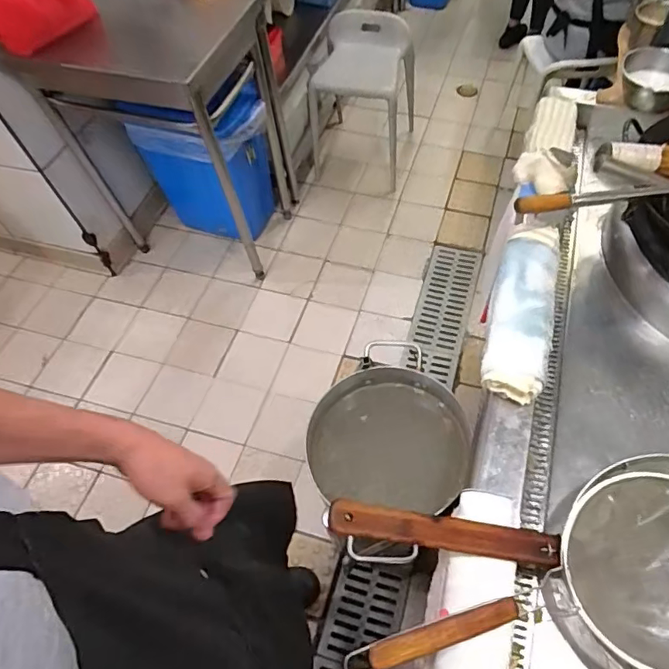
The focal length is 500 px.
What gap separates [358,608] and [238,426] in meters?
0.655

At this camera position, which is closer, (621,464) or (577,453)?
(621,464)

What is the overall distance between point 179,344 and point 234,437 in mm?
446

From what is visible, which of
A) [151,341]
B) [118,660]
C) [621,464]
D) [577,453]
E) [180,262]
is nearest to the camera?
[118,660]

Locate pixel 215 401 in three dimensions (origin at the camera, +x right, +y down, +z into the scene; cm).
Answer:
(-38.9, 22.5, 170.5)

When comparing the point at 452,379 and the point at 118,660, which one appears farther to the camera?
the point at 452,379

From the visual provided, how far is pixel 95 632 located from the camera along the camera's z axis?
25.9 centimetres

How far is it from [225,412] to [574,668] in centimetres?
125.5

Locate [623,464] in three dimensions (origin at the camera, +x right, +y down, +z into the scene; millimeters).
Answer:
(410, 184, 670)

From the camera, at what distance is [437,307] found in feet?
6.003

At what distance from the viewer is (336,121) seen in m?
2.373

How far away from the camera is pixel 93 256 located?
1.976 metres

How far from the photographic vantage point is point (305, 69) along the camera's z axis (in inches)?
77.03

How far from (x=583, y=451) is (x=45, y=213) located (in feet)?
6.138

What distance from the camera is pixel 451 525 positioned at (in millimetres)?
625

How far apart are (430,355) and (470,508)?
42.33 inches

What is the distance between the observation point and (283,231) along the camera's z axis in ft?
6.876

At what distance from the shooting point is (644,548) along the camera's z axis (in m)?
0.636

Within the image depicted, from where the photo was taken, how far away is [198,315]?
6.260ft

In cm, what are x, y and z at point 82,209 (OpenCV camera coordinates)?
(-86.2, -43.0, 182.5)

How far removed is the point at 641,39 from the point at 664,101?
21.4cm

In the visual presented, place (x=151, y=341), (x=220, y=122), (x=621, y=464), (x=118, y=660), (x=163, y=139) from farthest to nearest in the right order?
(x=151, y=341) → (x=163, y=139) → (x=220, y=122) → (x=621, y=464) → (x=118, y=660)

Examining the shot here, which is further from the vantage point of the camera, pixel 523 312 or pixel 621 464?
pixel 523 312
